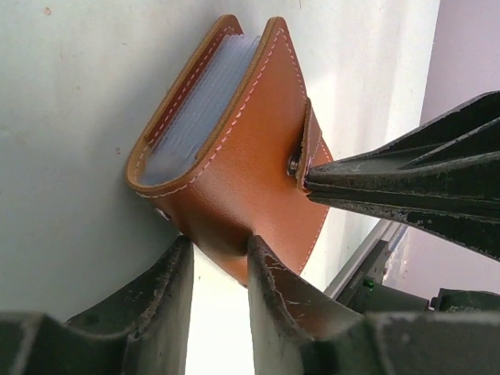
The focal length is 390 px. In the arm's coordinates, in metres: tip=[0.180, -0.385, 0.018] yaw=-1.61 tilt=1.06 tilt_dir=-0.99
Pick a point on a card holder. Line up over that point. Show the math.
Card holder: at (224, 186)
Spot straight below the gripper: (192, 235)
Offset right in the image ≈ -0.018 m (measured parallel to the ground, though from here the point appears right of the landing spot)
Offset up in the image ≈ 0.031 m
Image right, in the arm's axes = (cos(yaw), sin(yaw)) = (cos(-1.61), sin(-1.61)) = (-0.039, -0.999)
Image up, in the arm's axes = (-sin(yaw), cos(yaw)) = (0.999, -0.039)
Move = offset right · image right + offset up · image up = -0.018 · (-0.039, -0.999) + 0.031 · (0.999, -0.039) = (0.032, 0.017) m
Target = tip + move = (0.180, -0.385) + (0.032, 0.017) = (0.212, -0.368) m
Length of the move = √(0.032² + 0.017²) = 0.036 m
Lined up before the move (within 0.02 m)? 0.036 ≥ 0.02, so no
